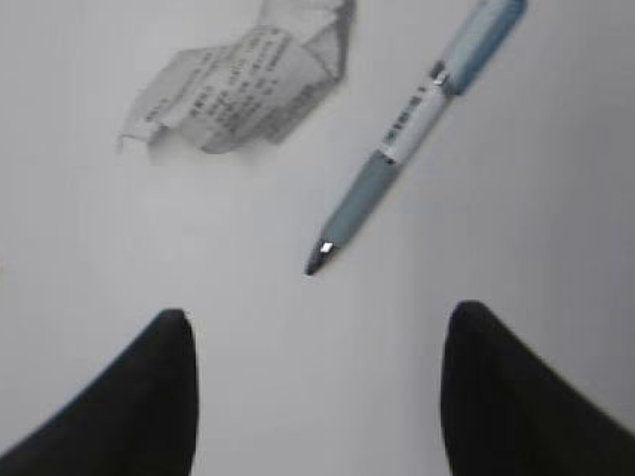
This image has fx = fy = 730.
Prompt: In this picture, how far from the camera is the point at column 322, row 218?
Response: About 0.277 m.

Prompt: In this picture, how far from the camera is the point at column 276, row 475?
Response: About 0.295 m.

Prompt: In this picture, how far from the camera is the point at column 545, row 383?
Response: About 0.093 m.

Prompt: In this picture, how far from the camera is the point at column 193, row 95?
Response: About 0.234 m.

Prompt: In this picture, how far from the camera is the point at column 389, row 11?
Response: About 0.263 m.

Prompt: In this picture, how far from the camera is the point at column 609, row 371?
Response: About 0.279 m.

